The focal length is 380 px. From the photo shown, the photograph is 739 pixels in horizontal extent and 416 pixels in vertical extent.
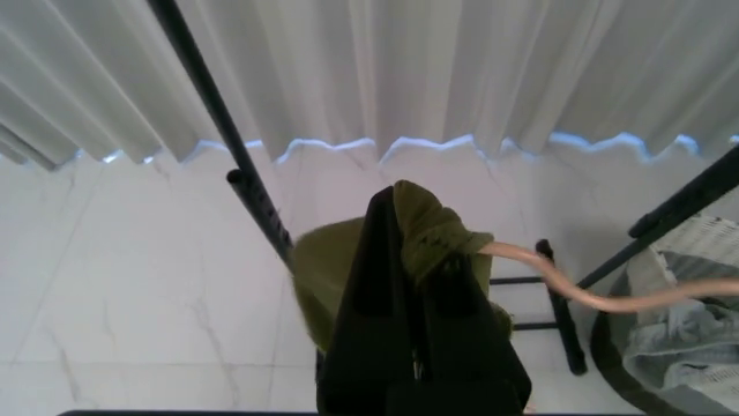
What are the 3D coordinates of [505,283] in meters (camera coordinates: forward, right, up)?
(1.170, 0.427, -0.231)

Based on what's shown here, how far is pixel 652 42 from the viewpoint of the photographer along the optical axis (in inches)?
40.72

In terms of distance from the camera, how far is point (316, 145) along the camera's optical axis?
4.874ft

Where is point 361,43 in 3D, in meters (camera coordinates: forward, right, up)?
(1.068, -0.021, 0.480)

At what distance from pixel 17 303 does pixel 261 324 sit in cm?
83.4

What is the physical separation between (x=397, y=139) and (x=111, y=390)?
122.6 centimetres

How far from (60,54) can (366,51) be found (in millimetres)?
903

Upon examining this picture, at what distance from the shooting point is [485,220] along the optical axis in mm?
1295

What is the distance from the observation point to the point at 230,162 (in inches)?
57.07

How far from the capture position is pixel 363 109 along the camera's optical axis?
4.288ft

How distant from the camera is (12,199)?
1.415m

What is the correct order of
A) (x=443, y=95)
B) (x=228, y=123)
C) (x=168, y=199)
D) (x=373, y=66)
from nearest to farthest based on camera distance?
(x=228, y=123) < (x=373, y=66) < (x=443, y=95) < (x=168, y=199)

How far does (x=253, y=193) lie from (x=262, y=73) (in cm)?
75.8

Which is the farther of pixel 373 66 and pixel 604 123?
pixel 604 123

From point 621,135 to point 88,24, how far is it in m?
1.791

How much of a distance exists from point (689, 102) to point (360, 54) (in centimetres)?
106.6

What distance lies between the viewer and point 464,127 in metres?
1.394

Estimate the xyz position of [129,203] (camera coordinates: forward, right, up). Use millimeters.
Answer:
(1384, -899, 24)

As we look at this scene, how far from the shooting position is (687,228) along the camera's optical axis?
2.642 feet

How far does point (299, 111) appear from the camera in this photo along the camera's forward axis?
1.356 metres

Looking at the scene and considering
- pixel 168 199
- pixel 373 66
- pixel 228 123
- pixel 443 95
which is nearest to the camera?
pixel 228 123

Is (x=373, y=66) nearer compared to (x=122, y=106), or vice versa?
(x=373, y=66)
